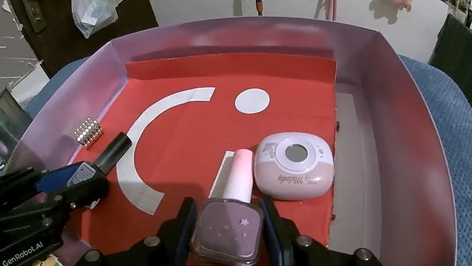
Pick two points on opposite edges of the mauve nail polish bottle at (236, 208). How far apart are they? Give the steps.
Physical size ≈ 3.1 cm
Opposite edges: (204, 202), (262, 213)
Size in the image = √((262 − 204)² + (213 − 202)²) = 59 px
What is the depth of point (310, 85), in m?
0.180
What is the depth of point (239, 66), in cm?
20.0
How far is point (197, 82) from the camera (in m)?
0.220
